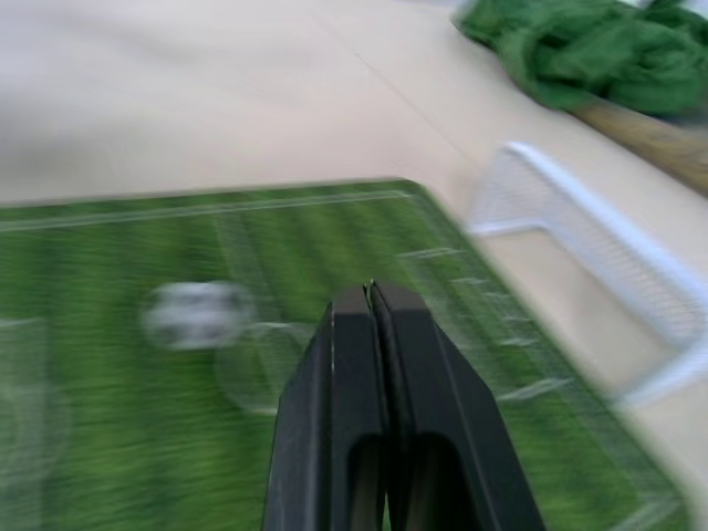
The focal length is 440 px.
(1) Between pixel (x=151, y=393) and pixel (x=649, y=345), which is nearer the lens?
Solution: pixel (x=151, y=393)
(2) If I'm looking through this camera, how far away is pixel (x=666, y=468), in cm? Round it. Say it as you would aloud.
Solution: fifteen centimetres
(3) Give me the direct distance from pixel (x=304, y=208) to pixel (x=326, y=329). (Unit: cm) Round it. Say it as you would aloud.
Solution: sixteen centimetres
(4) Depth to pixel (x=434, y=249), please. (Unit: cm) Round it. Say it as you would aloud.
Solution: twenty-two centimetres
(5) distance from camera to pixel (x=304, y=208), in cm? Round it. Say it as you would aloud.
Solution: twenty-three centimetres
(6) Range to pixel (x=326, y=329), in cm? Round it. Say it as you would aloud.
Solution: seven centimetres
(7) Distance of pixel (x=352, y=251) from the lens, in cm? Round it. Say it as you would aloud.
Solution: twenty-one centimetres
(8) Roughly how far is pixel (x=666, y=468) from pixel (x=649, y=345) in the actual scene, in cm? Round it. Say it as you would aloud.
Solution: seven centimetres
